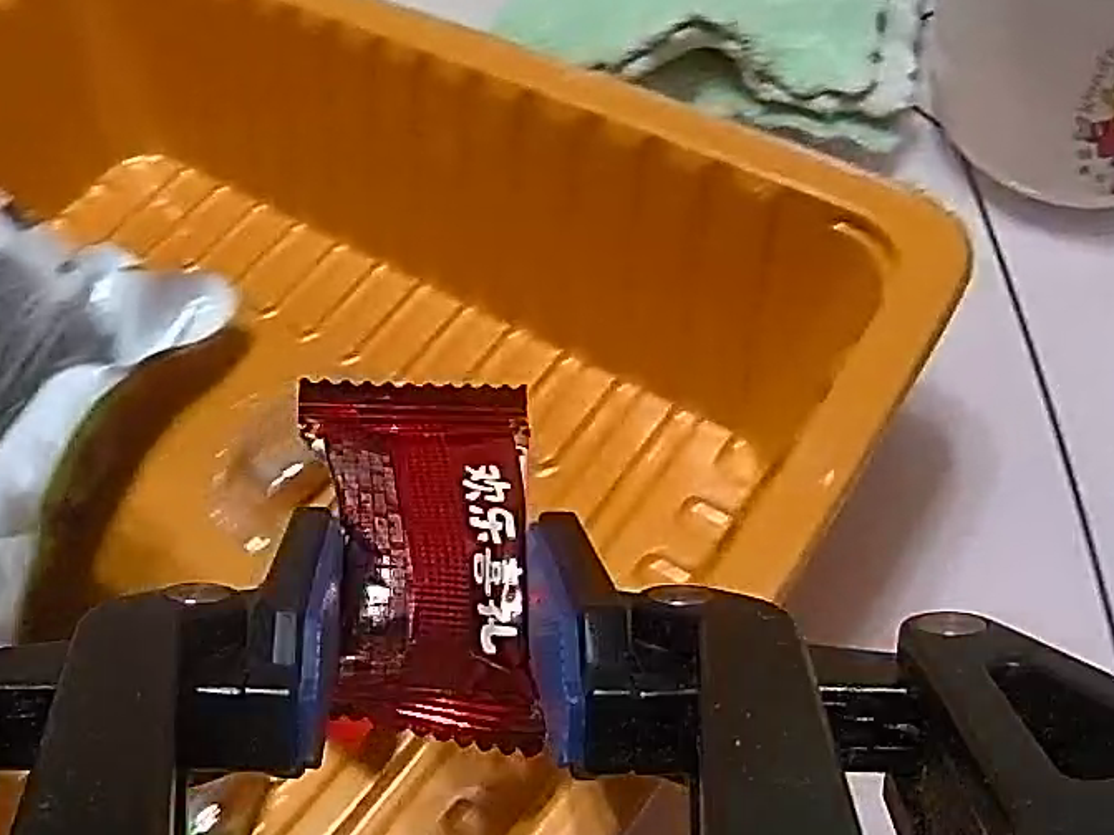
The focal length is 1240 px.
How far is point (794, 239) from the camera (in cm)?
23.7
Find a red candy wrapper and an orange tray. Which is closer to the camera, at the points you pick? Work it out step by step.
Red candy wrapper: at (431, 463), depth ≈ 14.5 cm
Orange tray: at (716, 313), depth ≈ 25.9 cm
Depths: 14.5 < 25.9
Closer to the camera: red candy wrapper
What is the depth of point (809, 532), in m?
0.18
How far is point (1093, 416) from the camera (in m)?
0.26
